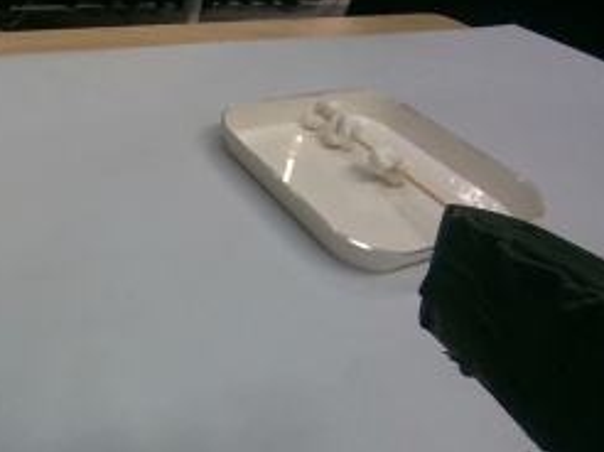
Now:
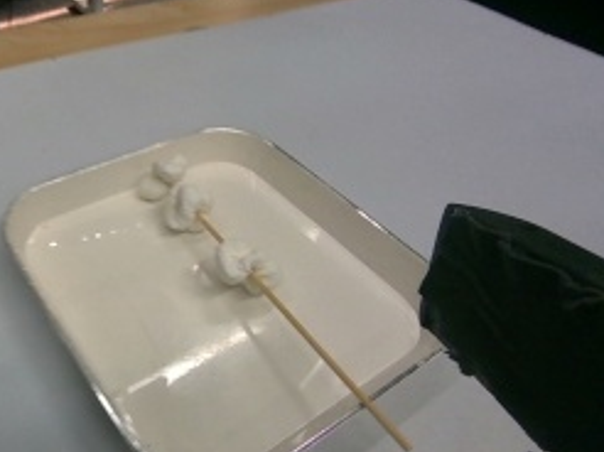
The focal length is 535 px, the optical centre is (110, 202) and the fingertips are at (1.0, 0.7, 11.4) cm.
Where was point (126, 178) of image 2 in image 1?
[294, 113]
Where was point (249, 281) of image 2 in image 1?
[393, 172]
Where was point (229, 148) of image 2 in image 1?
[366, 106]
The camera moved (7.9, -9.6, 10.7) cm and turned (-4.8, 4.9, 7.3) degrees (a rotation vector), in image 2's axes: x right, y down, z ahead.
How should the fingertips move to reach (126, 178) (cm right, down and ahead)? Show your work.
Same point in image 1: (294, 113)
Lens distortion: small
Corrected for the turn = (294, 113) rotated by (4.8, -4.9, -7.3) degrees = (232, 49)
Shift in y = 49 - 178 = -129 px
Pixels from centre = 49 - 202 = -153 px
Depth = (focal length · move down - pixels from centre · move ahead) / shift = (535 · (-9.6) - (-153) · 10.7) / (-129) = (-5136 - (-1637.1)) / (-129) = -3498.9 / (-129) = 27.1 cm
Right of the camera = (x - centre x) · depth / focal length = (126 - 110) · 27.1 / 535 = 0.8 cm
Down from the camera = (y - centre y) · depth / focal length = (178 - 202) · 27.1 / 535 = -1.2 cm
Offset = (right, down, depth) - fingertips = (0.8, -1.2, 27.1) - (1.0, 0.7, 11.4) = (-0.2, -1.9, 15.7) cm
Would closing now pinch that exact spot? no
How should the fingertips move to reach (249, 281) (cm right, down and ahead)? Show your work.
Same point in image 1: (393, 172)
Lens distortion: small
Corrected for the turn = (393, 172) rotated by (4.8, -4.9, -7.3) degrees = (331, 97)
Shift in y = 97 - 281 = -184 px
Pixels from centre = 97 - 202 = -105 px
Depth = (focal length · move down - pixels from centre · move ahead) / shift = (535 · (-9.6) - (-105) · 10.7) / (-184) = (-5136 - (-1123.5)) / (-184) = -4012.5 / (-184) = 21.8 cm
Right of the camera = (x - centre x) · depth / focal length = (249 - 110) · 21.8 / 535 = 5.7 cm
Down from the camera = (y - centre y) · depth / focal length = (281 - 202) · 21.8 / 535 = 3.2 cm
Offset = (right, down, depth) - fingertips = (5.7, 3.2, 21.8) - (1.0, 0.7, 11.4) = (4.7, 2.5, 10.4) cm
Would closing now pinch that exact spot? no
